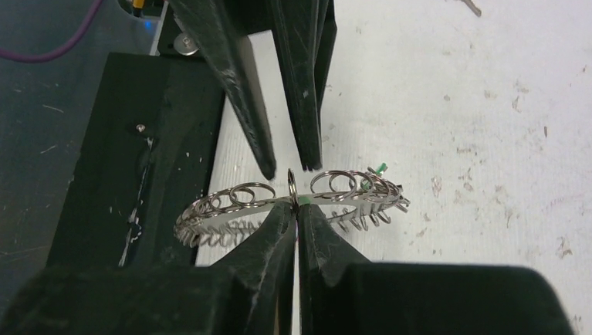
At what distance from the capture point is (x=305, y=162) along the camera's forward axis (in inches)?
5.26

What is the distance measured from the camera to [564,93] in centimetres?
36.2

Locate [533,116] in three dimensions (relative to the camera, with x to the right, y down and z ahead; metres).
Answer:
(0.258, -0.056, 0.355)

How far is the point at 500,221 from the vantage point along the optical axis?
0.322m

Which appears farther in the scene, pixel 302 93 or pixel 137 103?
pixel 137 103

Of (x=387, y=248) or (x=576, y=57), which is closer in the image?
(x=387, y=248)

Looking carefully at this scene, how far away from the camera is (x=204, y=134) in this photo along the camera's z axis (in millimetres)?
349

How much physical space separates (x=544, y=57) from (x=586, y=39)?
0.060 m

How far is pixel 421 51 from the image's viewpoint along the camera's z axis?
1.242 ft

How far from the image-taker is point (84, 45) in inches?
14.98

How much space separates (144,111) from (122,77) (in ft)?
0.165

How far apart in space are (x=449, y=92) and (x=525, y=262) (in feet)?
0.614

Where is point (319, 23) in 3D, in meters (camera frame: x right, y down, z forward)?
(0.010, -0.060, 0.140)

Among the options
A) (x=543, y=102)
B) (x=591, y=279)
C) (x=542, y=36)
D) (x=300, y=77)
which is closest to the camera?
(x=300, y=77)

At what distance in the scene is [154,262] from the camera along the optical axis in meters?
0.312

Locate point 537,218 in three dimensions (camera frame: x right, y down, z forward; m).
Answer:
(0.239, 0.051, 0.322)

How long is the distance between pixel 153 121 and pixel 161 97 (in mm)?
28

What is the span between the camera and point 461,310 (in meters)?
0.031

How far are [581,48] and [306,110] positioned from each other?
1.420 feet

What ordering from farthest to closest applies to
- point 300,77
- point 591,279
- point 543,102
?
point 543,102, point 591,279, point 300,77

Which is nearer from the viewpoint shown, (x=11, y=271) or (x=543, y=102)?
(x=11, y=271)

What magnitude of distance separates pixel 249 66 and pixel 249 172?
0.212 m

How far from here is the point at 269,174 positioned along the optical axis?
13.7cm
